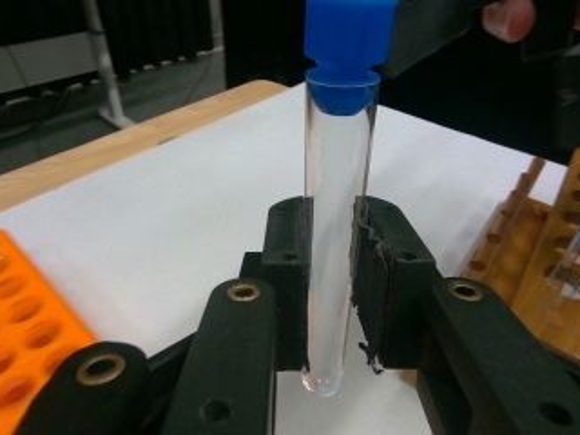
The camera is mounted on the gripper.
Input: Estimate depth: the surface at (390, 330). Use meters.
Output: Approximately 0.079 metres.
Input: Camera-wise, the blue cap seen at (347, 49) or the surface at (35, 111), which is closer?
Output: The blue cap seen at (347, 49).
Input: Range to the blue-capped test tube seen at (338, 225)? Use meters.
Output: Approximately 0.077 metres.
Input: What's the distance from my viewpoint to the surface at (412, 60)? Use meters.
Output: Approximately 0.151 metres.
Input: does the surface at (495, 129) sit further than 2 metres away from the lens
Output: No.
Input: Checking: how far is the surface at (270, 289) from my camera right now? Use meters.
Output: Approximately 0.073 metres.
